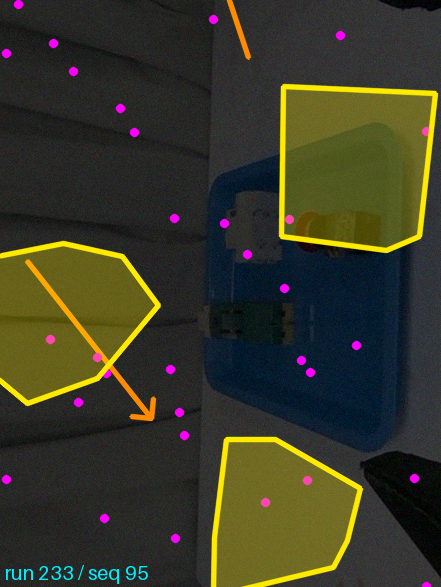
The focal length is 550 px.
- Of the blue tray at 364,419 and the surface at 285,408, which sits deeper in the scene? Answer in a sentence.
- The surface at 285,408 is the more distant one.
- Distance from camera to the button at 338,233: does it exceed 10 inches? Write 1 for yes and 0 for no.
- 1
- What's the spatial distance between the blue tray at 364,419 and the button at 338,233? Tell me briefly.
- Estimated: 6.3 inches.
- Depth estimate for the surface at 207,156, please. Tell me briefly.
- Close to 29.8 inches.
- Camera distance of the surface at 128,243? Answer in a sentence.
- It's 27.4 inches away.
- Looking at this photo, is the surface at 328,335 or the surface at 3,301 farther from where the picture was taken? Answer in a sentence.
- The surface at 3,301, it's more distant.
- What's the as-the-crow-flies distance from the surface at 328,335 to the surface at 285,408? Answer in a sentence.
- I'd say 3.2 inches.
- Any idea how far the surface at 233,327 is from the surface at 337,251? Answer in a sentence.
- I'd say 7.3 inches.
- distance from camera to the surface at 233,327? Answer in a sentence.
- It's about 24.1 inches away.
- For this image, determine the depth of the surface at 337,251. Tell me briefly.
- 18.3 inches.
